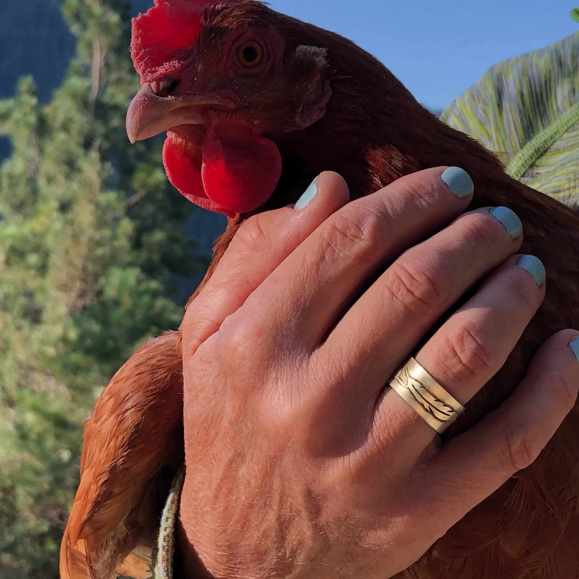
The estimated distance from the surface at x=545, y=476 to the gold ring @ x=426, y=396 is 5 centimeters.
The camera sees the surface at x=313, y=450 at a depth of 22 centimeters.
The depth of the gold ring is 21 centimeters.
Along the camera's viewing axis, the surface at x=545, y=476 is 24 centimeters out.
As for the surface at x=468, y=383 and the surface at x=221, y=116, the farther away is the surface at x=221, y=116.
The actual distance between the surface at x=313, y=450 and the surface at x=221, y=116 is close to 11 centimeters.
